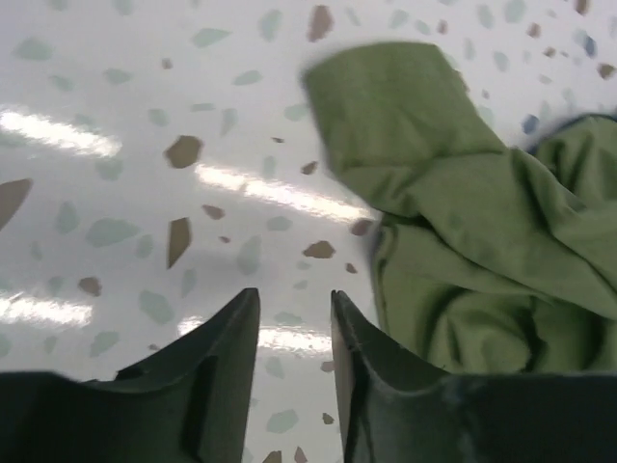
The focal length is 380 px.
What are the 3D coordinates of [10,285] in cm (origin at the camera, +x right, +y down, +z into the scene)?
(-13.8, 2.3, 16.9)

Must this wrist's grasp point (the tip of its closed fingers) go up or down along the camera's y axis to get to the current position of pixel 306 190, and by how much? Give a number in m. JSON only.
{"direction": "up", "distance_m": 0.049}

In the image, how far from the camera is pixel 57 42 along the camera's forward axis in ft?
0.538

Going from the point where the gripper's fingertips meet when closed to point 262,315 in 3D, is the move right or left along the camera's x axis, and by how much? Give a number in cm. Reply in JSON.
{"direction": "left", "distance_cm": 2.1}

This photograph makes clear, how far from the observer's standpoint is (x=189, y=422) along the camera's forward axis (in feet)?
0.214

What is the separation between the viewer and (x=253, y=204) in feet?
0.667

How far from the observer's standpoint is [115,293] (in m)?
0.185

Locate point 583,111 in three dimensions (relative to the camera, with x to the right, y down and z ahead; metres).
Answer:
(0.206, -0.094, 0.284)

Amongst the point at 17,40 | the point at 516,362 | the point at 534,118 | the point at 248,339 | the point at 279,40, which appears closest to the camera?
the point at 248,339

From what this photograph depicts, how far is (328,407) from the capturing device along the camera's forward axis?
0.236m

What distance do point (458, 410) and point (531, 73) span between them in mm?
296

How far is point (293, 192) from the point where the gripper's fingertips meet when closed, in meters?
0.079

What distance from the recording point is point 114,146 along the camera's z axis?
0.580ft

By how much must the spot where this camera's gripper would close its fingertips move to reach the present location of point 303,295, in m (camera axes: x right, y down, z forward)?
(0.001, 0.011, 0.072)

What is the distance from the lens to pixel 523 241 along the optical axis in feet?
0.747

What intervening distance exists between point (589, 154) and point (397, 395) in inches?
10.73

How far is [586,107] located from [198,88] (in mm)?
285

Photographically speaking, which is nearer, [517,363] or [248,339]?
[248,339]

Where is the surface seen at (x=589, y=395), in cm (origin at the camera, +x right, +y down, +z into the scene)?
(2.4, 1.4, 3.3)

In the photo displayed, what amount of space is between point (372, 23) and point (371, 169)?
85 millimetres

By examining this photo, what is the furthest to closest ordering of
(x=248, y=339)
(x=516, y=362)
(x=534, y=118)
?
(x=534, y=118), (x=516, y=362), (x=248, y=339)

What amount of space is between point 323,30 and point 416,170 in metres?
0.095

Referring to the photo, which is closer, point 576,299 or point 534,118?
point 576,299

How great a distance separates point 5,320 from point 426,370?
19.0cm

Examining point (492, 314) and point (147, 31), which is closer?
point (147, 31)

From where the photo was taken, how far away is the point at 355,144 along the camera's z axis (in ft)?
0.684

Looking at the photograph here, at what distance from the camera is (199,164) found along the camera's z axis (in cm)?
19.1
